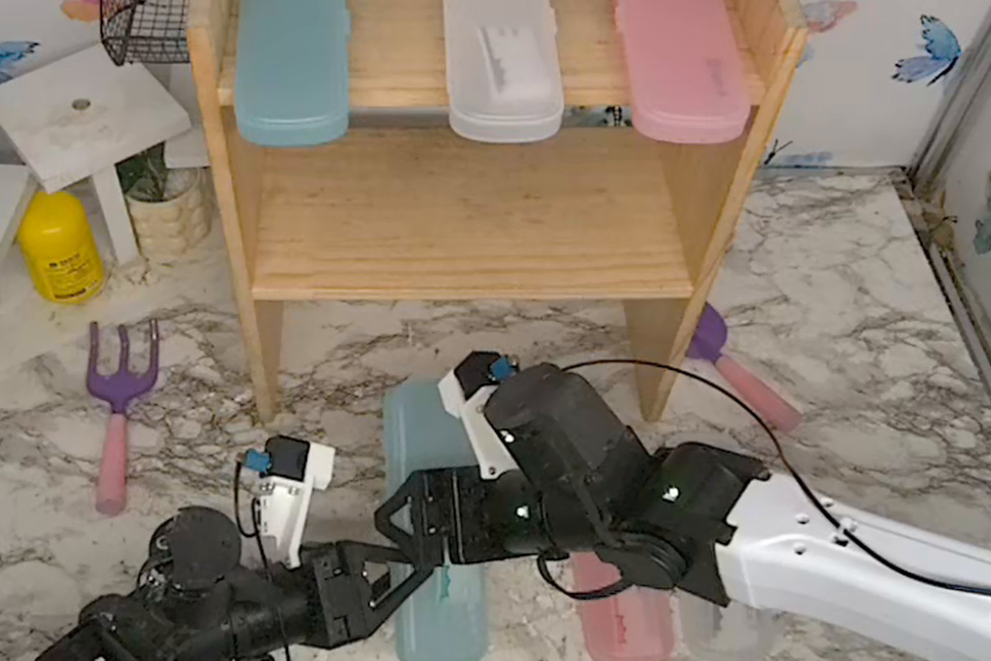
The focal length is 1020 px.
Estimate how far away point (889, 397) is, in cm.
104.4
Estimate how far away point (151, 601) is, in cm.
60.6
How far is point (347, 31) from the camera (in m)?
0.716
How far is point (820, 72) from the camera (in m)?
1.160
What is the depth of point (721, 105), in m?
0.661
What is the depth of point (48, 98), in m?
0.980
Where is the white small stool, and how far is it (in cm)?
(79, 114), 97.0 cm
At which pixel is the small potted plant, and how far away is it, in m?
(167, 204), 1.088 m
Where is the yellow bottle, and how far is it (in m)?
(64, 255), 1.037 m
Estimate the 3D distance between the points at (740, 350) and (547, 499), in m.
0.504
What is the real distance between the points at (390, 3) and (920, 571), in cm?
50.6
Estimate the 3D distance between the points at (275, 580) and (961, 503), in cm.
67.4
